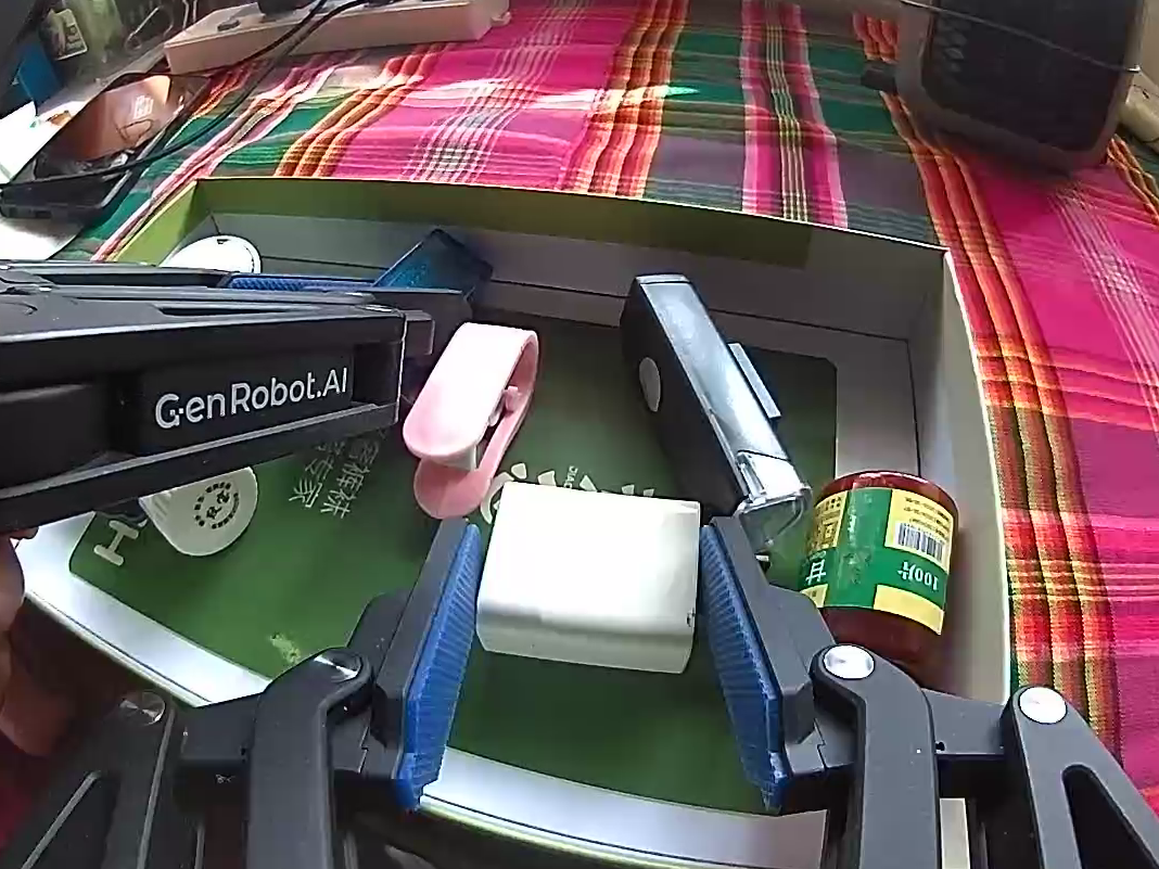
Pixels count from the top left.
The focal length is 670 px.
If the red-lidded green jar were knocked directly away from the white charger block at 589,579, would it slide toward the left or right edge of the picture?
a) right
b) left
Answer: a
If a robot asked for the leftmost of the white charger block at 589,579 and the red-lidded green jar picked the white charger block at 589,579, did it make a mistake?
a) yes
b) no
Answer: b
